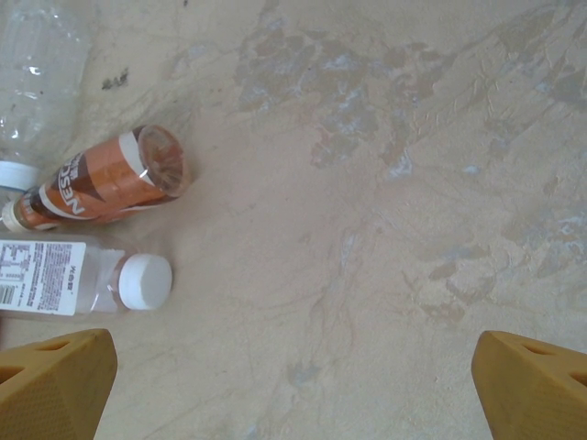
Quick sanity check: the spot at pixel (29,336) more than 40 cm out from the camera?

No.

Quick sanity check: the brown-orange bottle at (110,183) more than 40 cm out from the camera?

No.

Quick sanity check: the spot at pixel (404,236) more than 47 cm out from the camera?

No.

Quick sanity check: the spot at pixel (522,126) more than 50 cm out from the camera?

No.

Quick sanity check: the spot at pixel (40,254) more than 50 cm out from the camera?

No.

